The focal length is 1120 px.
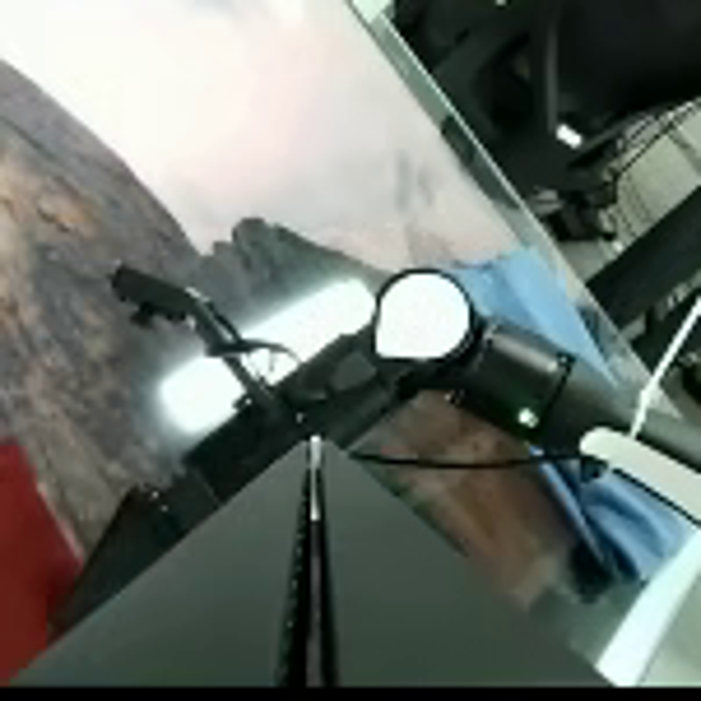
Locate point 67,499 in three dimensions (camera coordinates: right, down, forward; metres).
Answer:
(-0.171, 0.090, 0.671)

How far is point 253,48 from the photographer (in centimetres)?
107.5

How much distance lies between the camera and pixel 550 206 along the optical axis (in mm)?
2394

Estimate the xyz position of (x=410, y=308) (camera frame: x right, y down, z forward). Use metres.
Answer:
(0.031, -0.022, 0.579)

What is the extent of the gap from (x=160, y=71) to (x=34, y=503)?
450 mm

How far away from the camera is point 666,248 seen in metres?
2.150

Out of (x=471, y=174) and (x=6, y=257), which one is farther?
(x=471, y=174)

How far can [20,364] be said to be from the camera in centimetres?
70.3

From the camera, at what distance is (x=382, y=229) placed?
1.054 meters

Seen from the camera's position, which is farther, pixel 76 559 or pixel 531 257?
pixel 531 257

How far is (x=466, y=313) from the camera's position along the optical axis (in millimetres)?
572

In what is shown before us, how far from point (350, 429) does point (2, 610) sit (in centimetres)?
21.8

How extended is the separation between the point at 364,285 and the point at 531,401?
43.4 centimetres

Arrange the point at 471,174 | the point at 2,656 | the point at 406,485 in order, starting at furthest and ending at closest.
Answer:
the point at 471,174, the point at 406,485, the point at 2,656

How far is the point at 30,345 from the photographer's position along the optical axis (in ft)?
2.345

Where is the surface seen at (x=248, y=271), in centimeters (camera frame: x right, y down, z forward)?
(-8.2, -6.3, 89.2)

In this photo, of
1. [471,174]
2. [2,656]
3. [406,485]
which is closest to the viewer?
[2,656]

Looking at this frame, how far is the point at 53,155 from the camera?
81.7 cm

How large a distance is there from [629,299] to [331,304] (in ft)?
4.528

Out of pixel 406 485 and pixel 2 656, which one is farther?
pixel 406 485

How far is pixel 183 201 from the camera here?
0.884m

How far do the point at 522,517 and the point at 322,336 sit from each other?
0.238m

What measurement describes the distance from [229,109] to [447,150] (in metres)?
0.314
